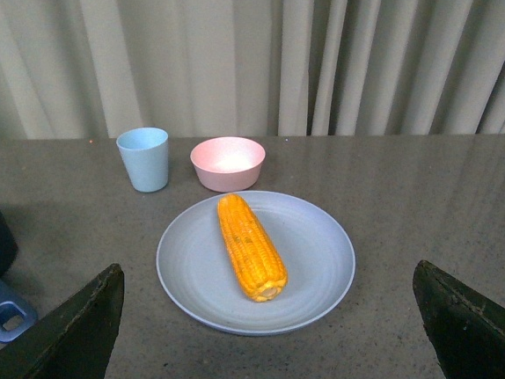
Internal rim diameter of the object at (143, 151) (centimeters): 7
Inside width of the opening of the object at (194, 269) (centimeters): 21
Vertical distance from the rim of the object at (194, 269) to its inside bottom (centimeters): 2
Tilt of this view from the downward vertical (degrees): 57
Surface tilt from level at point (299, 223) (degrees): 34
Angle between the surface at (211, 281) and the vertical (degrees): 89
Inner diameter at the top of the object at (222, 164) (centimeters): 11
